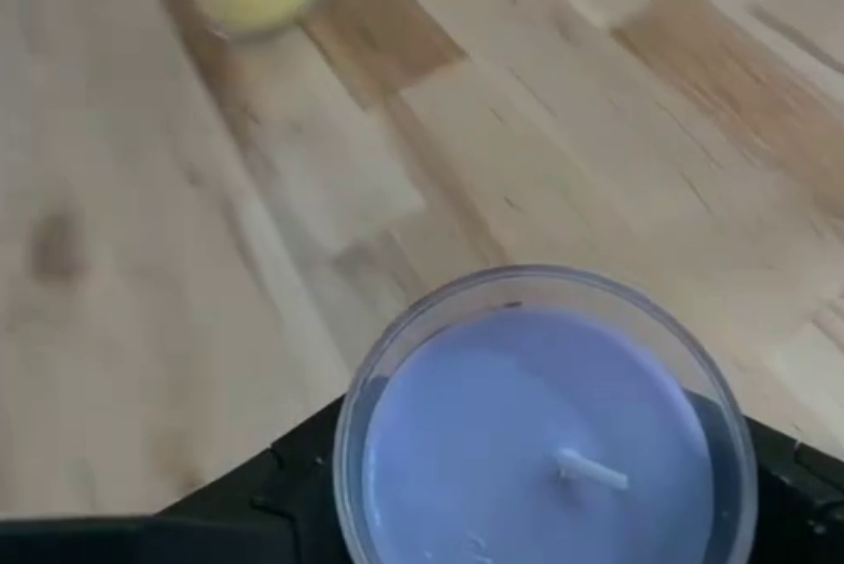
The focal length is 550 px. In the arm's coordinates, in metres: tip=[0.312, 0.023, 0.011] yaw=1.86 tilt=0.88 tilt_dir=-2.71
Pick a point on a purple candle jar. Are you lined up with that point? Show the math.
Purple candle jar: at (543, 441)
Where the gripper would land if it went straight down: (522, 398)
Error right in the picture ≈ 0.005 m
Error up in the picture ≈ -0.018 m
Picture right, in the arm's axes = (cos(yaw), sin(yaw)) = (cos(1.86), sin(1.86)) = (-0.285, 0.958)
Picture up, in the arm's axes = (-sin(yaw), cos(yaw)) = (-0.958, -0.285)
Move = error right · picture right + error up · picture up = 0.005 · (-0.285, 0.958) + (-0.018) · (-0.958, -0.285) = (0.016, 0.010) m
New position = tip + move = (0.312, 0.023) + (0.016, 0.010) = (0.328, 0.033) m
Distance to move = √(0.016² + 0.010²) = 0.019 m
Lined up (within 0.02 m)? 0.019 < 0.02, so yes
